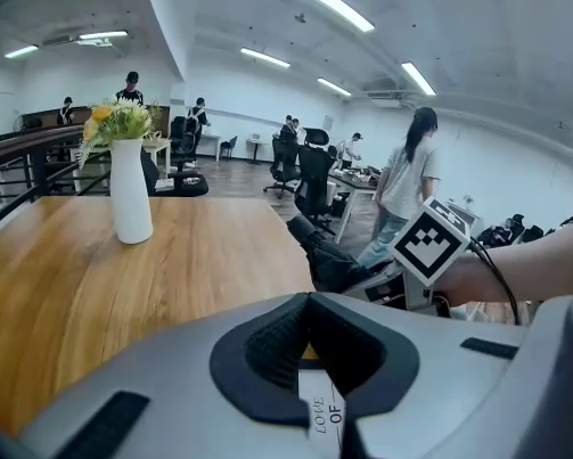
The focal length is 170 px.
Comparing how far pixel 197,185 and pixel 220,215 are from the camera, the nearer is pixel 220,215.
From the look of it, pixel 316,186 is 1.69 m from the camera.
Depth-wise, pixel 227,74 exceeds pixel 281,271 by 3.39 m.
From where the picture was taken, pixel 458,161 is about 2.94 m away.
The estimated depth of pixel 267,171 from the camera is 4.81 m.
